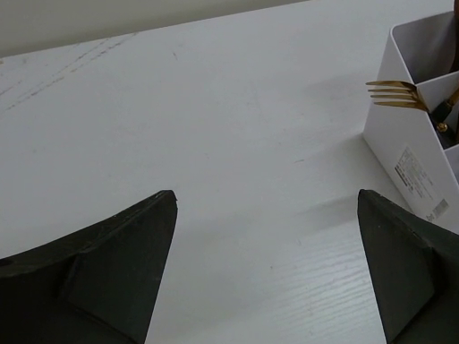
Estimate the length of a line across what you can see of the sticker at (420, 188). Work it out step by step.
Real size: about 6.2 cm
Edges: (399, 158), (439, 216)
Apparent size = sqrt((439 - 399)^2 + (216 - 158)^2) = 70 px
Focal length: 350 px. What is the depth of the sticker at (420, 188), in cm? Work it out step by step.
Distance = focal length * real size / apparent size = 350 * 6.2 / 70 = 31.0 cm
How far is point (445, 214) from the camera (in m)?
0.283
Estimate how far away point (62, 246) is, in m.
0.086
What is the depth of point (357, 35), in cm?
48.0
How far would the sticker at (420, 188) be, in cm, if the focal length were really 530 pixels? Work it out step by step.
Distance = focal length * real size / apparent size = 530 * 6.2 / 70 = 46.9 cm
